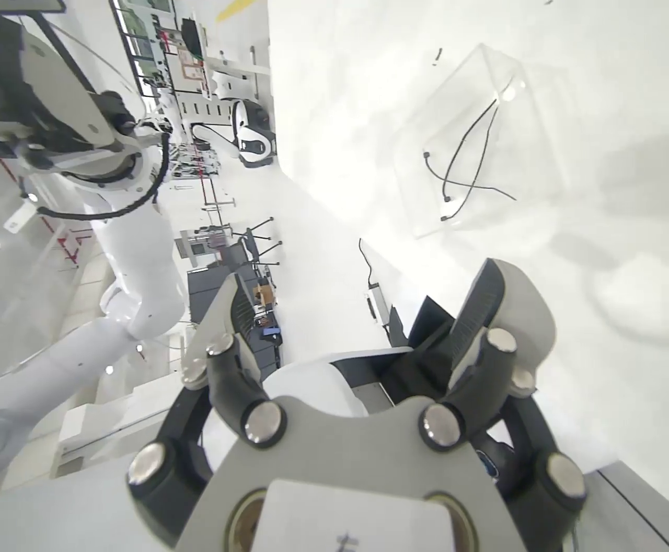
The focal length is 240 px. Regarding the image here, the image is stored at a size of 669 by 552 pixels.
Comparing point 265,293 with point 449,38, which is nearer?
point 449,38

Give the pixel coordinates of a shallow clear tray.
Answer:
[528, 112]

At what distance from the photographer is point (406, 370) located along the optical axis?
0.64 meters

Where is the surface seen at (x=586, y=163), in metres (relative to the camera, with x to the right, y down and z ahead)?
(0.134, -0.055, 0.134)

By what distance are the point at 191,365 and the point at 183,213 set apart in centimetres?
567.2

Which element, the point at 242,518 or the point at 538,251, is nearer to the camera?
the point at 242,518

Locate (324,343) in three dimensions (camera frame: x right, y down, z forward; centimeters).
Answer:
(-34.7, 99.4, 270.8)

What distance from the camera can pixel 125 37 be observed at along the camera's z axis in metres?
4.17

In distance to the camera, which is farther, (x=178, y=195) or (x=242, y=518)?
(x=178, y=195)

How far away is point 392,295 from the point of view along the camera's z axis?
4.753 feet

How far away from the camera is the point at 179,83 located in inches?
95.07

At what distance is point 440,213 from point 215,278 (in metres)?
4.62

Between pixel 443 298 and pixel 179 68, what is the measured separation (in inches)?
132.86

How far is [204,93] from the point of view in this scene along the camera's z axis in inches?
98.61

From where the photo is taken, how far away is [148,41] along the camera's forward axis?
4298mm

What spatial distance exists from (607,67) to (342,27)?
29.1cm

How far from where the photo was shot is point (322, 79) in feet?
1.16

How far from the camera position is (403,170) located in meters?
0.26
